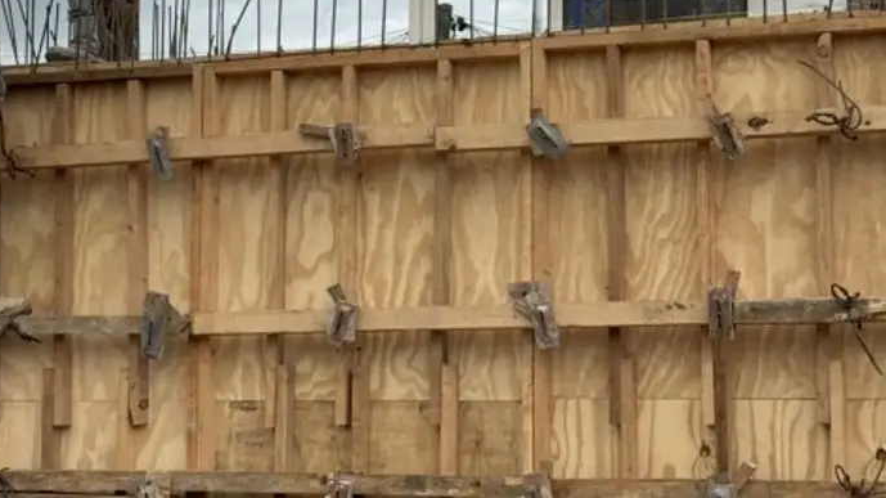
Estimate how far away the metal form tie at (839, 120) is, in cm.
687.1
